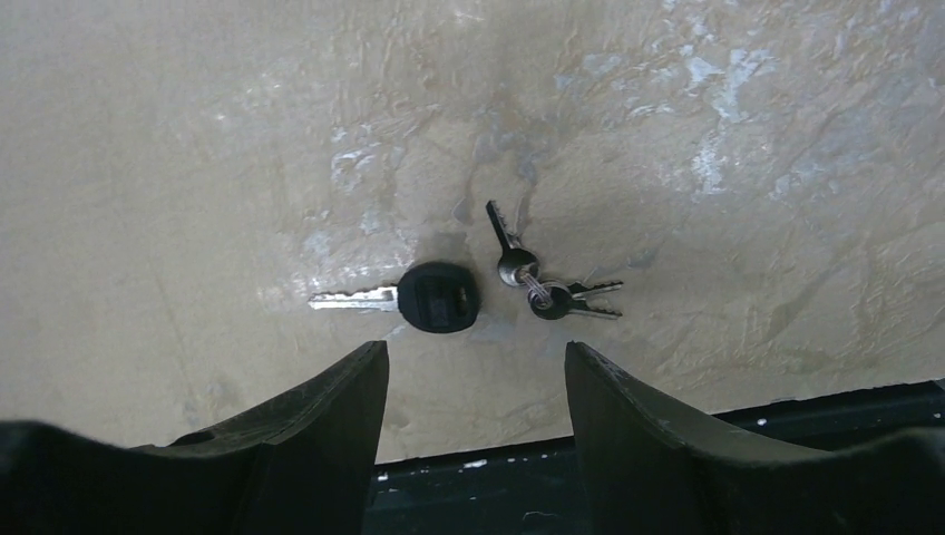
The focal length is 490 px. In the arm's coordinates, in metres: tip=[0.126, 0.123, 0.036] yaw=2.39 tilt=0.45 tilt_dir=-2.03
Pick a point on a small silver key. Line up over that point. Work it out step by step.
Small silver key: pixel (519, 264)
Where the gripper would land: (487, 314)
Gap right in the image ≈ 0.011 m
Gap up in the image ≈ 0.022 m
Image right, in the arm's axes = (cos(yaw), sin(yaw)) = (cos(2.39), sin(2.39)) = (-0.731, 0.683)
Image up, in the arm's axes = (-sin(yaw), cos(yaw)) = (-0.683, -0.731)
Move = gap right × image right + gap up × image up = 0.011 × (-0.731, 0.683) + 0.022 × (-0.683, -0.731) = (-0.023, -0.009) m
Goal = tip + move = (0.126, 0.123) + (-0.023, -0.009) = (0.103, 0.114) m
Distance to move = √((-0.023)² + (-0.009)²) = 0.025 m
Lined up before moving (within 0.02 m)? 0.025 ≥ 0.02, so no
